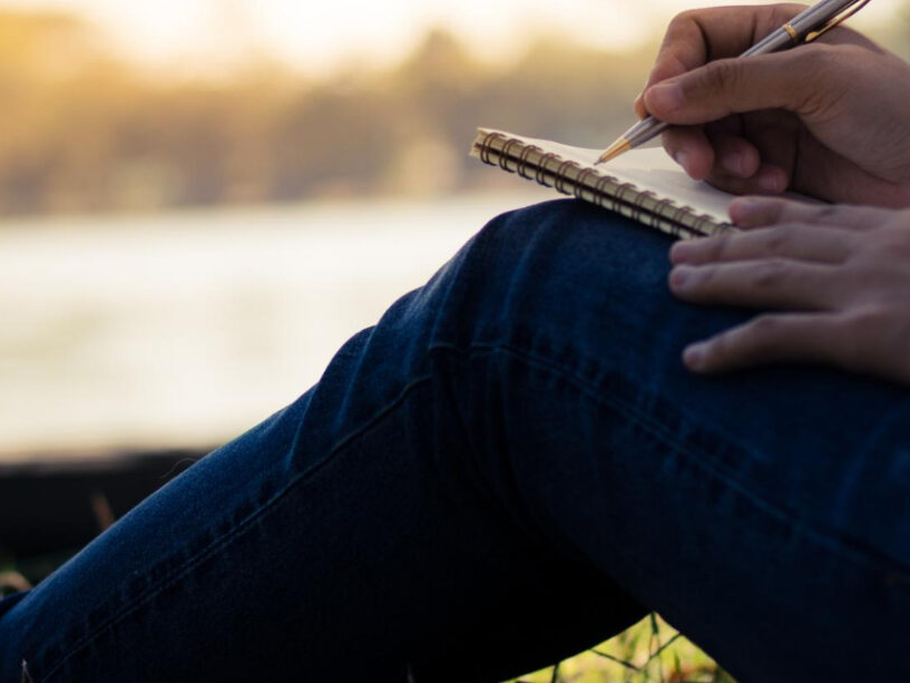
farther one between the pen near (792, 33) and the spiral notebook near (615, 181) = pen
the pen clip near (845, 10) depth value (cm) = 64.4
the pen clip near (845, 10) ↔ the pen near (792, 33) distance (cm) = 2.5
